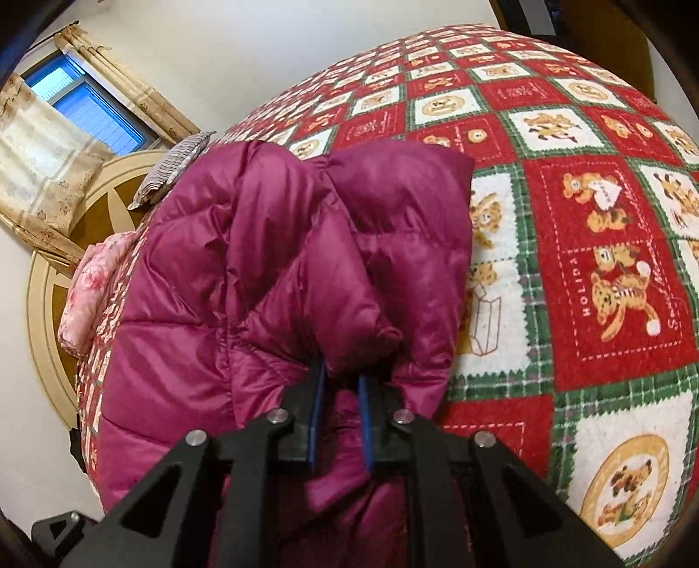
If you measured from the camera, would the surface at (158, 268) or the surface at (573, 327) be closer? surface at (573, 327)
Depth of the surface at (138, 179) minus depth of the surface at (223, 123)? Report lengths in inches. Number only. -20.0
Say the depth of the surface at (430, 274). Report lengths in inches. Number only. 4.0
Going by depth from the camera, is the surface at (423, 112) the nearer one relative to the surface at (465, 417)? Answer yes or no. no
